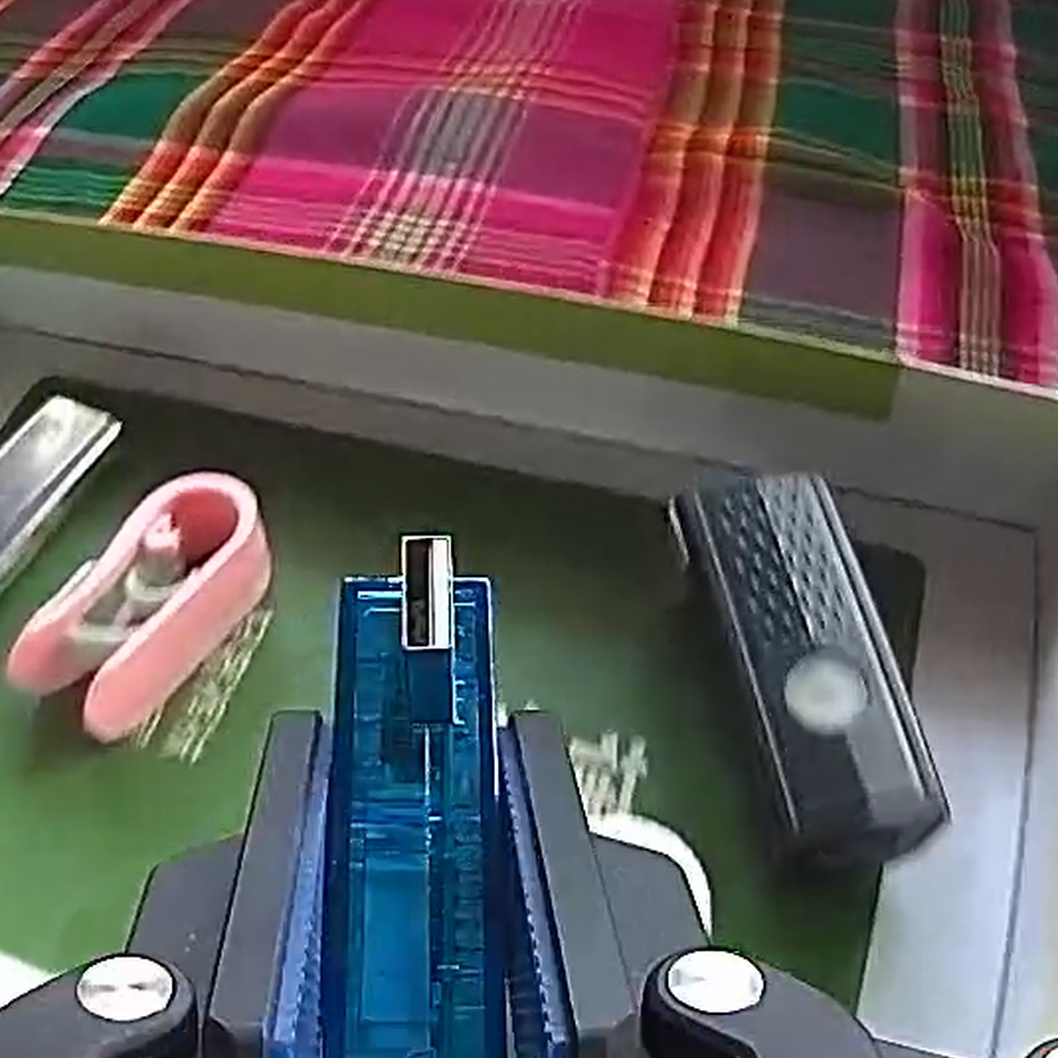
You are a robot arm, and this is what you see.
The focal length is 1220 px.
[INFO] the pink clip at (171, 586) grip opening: 25 mm.
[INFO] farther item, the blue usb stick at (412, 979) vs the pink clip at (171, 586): The pink clip.
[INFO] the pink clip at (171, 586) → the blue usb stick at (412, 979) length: 115 mm.
